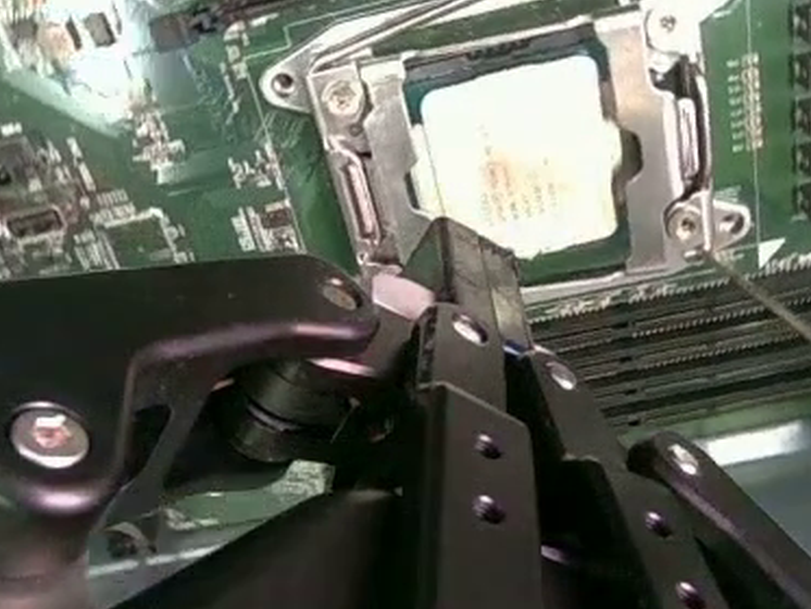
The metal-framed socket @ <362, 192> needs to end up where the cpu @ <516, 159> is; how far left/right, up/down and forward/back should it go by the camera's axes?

3.5 centimetres to the right; 0.6 centimetres up; 0.8 centimetres back

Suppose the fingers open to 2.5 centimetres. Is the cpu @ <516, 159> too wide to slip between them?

yes

